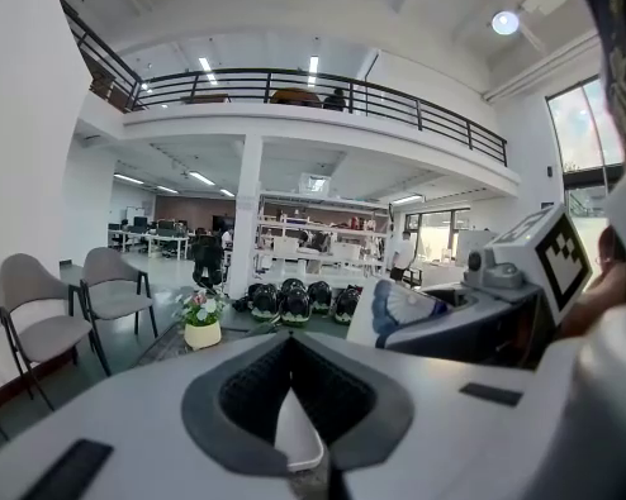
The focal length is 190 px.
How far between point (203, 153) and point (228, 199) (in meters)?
2.572

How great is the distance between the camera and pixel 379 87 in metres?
2.555

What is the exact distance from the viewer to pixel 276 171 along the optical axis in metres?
4.499

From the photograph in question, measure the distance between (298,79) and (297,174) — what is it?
229.2cm

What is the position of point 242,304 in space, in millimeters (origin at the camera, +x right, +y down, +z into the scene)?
(-850, 682, 2209)

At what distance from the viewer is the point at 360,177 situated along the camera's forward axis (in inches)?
176.55

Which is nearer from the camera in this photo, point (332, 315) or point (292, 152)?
point (332, 315)

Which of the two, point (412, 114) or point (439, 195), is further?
point (439, 195)

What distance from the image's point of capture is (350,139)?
243.0 centimetres

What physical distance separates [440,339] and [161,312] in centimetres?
276.5

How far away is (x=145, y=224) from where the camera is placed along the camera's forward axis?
15.222 feet

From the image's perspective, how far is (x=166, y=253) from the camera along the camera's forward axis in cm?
523.7

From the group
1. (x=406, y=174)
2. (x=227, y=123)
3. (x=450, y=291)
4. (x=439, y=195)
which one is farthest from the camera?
(x=439, y=195)

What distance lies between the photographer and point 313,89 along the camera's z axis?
2681 millimetres

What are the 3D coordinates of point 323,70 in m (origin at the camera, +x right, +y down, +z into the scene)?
(0.442, -4.791, 3.934)

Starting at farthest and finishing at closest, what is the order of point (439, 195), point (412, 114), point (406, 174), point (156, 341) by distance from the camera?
point (439, 195) > point (406, 174) > point (412, 114) > point (156, 341)

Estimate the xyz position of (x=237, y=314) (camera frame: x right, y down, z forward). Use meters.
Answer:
(-0.883, 0.786, 2.118)

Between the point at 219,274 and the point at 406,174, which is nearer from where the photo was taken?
the point at 219,274

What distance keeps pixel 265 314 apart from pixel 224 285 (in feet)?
4.819

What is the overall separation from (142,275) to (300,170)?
4024 mm

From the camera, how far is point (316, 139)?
2.377m

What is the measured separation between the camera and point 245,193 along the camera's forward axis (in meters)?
2.342

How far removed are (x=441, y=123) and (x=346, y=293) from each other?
354.3cm
